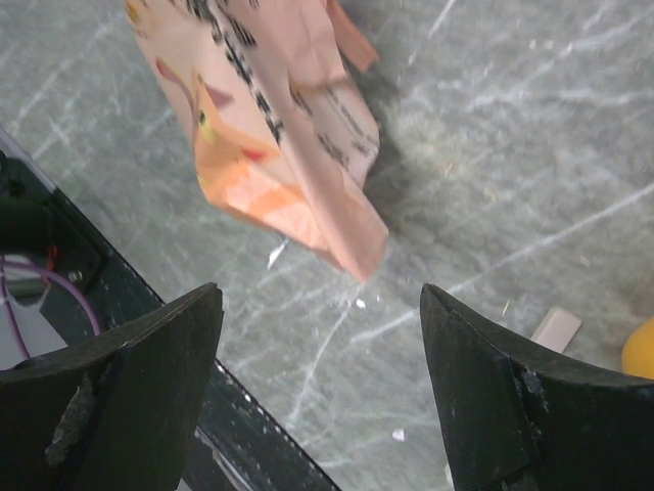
If you measured from the camera, would the point at <133, 455> or the point at <88, 67> be closer?
Answer:
The point at <133, 455>
In three-dimensional space, how far apart are the point at <334, 399> and the point at <88, 67> (millimeters)? A rough figure will do.
Answer:
Approx. 436 millimetres
Measure the straight-line distance from the point at <133, 455> to the point at <585, 129>. Answer in millimeters. A rough figure will do.
Answer:
Approx. 305 millimetres
Give me the range from the camera to the point at <334, 399>. Answer in millimeters. A rough figure will do.
Answer:
Approx. 334 millimetres
What's the camera depth reading for the point at <489, 86> (millimeters)? A rough figure will do.
Answer:
Approx. 290 millimetres
